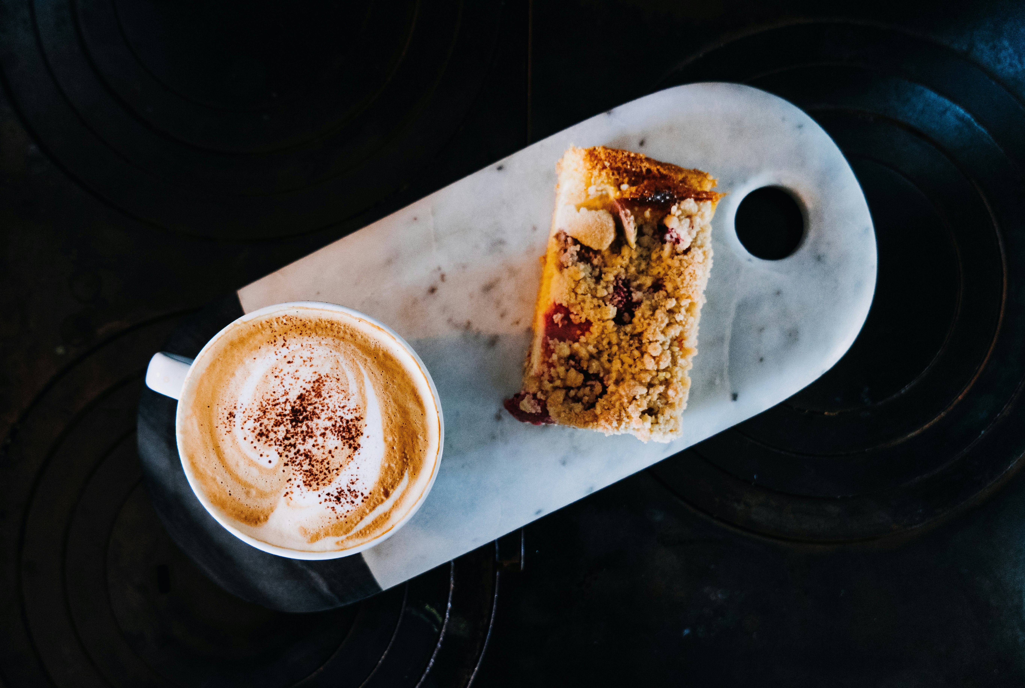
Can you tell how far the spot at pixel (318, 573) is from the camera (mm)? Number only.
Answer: 273
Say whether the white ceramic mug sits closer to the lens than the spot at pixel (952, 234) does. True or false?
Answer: true
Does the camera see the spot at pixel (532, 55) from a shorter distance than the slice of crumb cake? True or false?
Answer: false
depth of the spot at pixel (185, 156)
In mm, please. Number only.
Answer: 328
